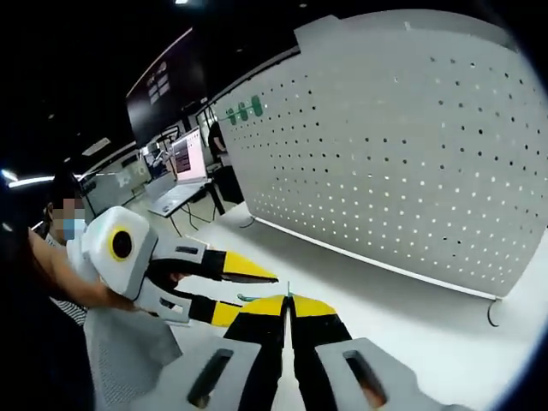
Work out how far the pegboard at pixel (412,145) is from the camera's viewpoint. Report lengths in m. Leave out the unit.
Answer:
0.168
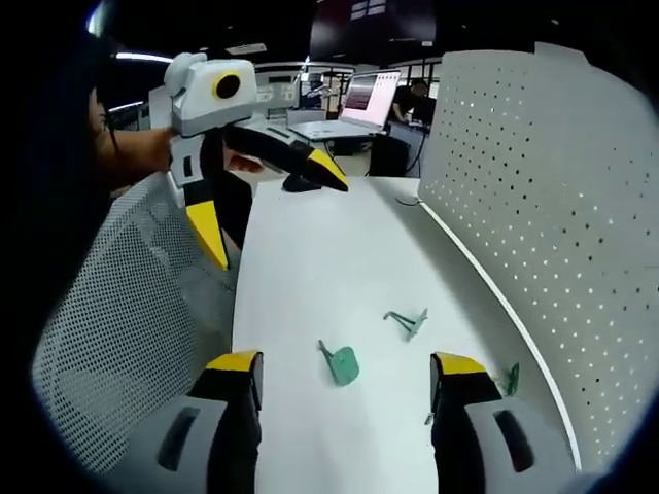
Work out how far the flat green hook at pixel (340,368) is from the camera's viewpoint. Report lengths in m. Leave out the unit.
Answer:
0.174
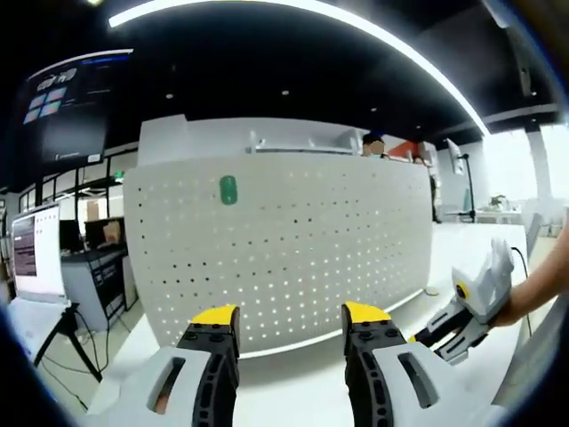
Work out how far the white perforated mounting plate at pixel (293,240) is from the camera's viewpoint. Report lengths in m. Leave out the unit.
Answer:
0.312
